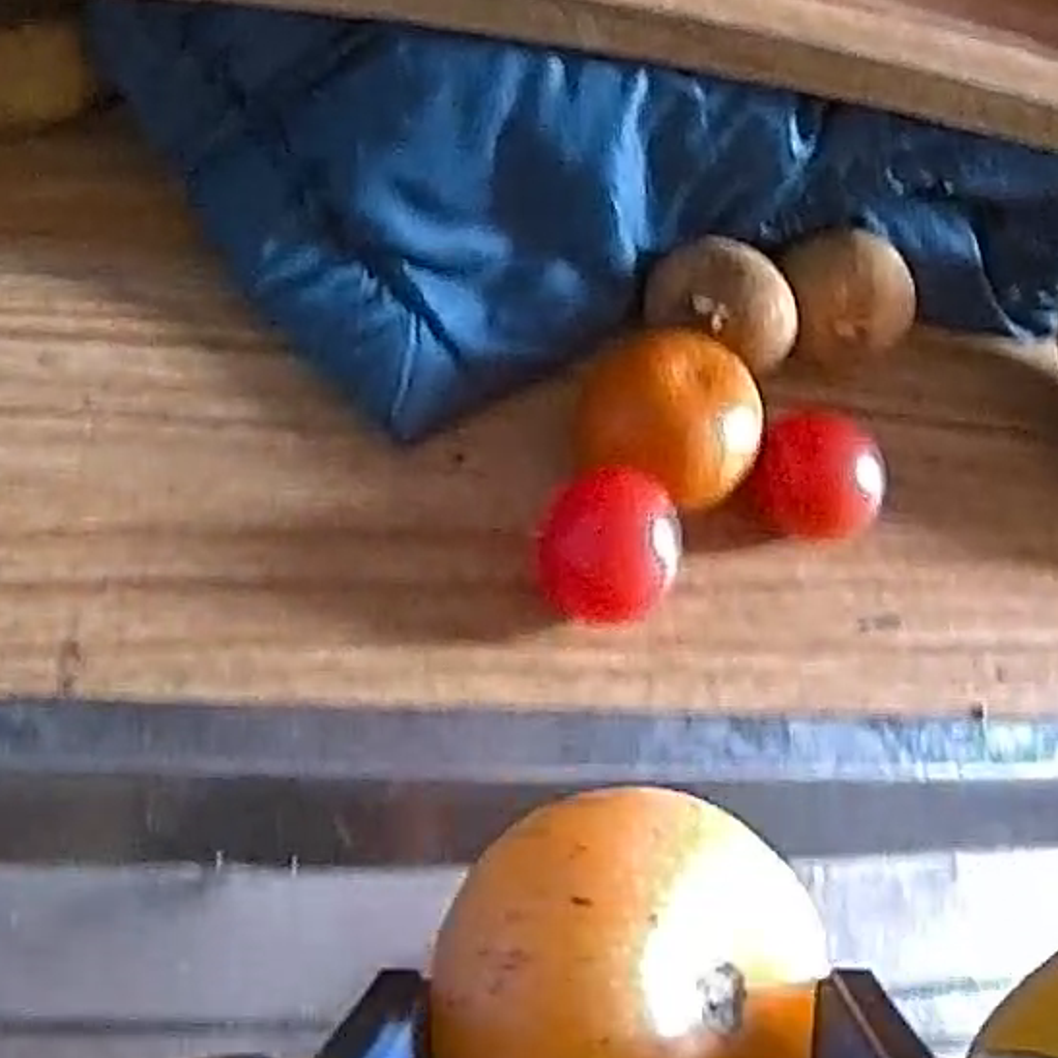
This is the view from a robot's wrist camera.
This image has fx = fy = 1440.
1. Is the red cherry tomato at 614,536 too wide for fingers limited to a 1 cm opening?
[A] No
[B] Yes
B
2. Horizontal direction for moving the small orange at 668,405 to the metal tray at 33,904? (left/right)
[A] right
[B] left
B
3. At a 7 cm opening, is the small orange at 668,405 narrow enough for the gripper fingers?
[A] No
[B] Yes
B
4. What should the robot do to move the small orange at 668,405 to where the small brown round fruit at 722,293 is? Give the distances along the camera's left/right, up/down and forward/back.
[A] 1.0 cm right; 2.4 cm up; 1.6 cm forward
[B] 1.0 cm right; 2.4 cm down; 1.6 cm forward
A
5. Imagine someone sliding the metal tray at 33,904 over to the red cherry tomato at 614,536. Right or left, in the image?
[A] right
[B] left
A
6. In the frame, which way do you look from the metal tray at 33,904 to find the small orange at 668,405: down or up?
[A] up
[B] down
A
